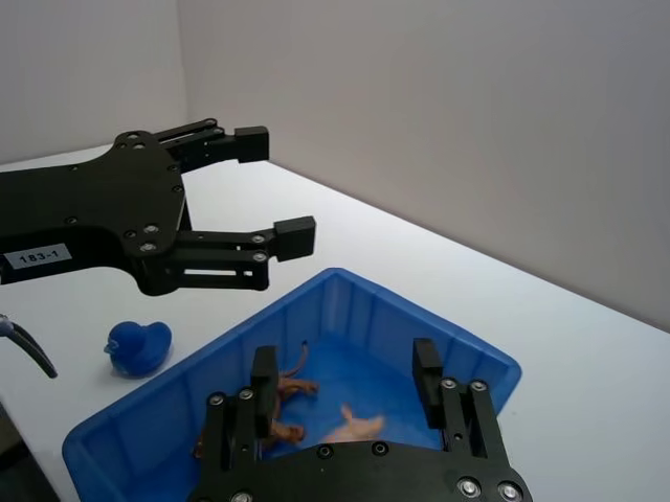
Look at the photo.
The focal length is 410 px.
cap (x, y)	cap not found
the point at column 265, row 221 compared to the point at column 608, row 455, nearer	point at column 608, row 455
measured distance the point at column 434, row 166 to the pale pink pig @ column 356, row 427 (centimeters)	36.4
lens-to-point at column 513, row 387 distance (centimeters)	27.8
